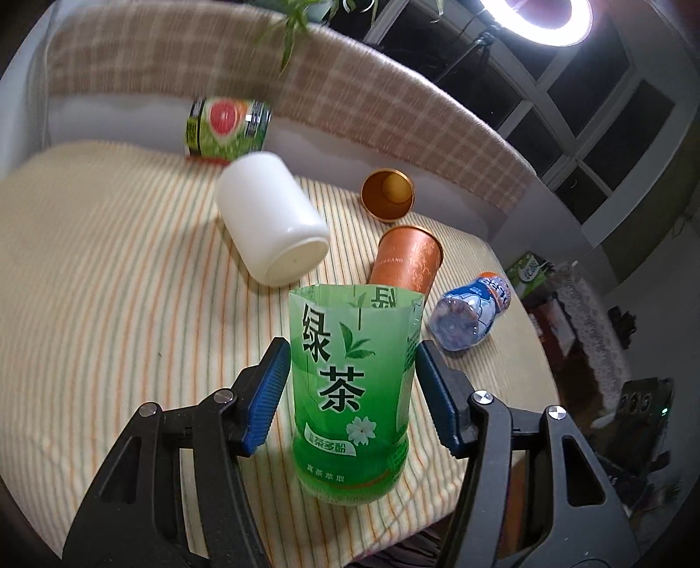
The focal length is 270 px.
Give me the depth of pixel [319, 159].

37.2 cm.

Is it more than 29 cm from the camera to pixel [138, 381]?

No.

What is the distance between the camera and pixel [220, 487]?

4.3 cm.

